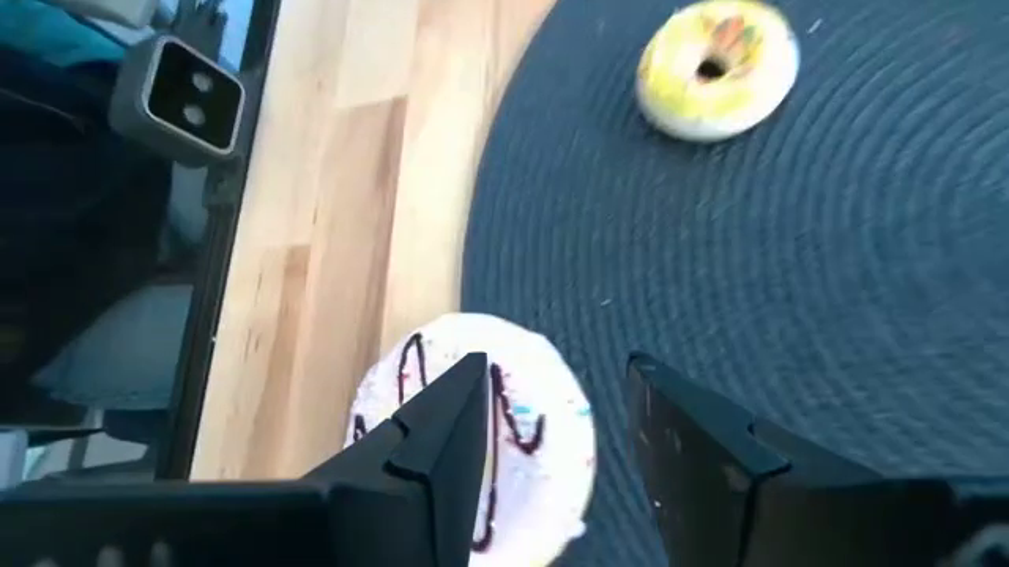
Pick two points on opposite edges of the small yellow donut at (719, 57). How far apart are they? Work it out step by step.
True size ≈ 4.8 cm
Edges: (637, 70), (796, 70)
Apparent size = 796 - 637 = 159 px
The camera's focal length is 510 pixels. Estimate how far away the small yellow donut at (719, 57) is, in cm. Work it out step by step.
Depth = focal length × true size / apparent size = 510 × 4.8 / 159 = 15.4 cm
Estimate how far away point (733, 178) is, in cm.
16.6
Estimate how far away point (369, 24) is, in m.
0.25
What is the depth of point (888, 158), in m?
0.15
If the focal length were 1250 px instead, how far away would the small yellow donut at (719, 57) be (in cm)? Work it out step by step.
Depth = focal length × true size / apparent size = 1250 × 4.8 / 159 = 37.7 cm
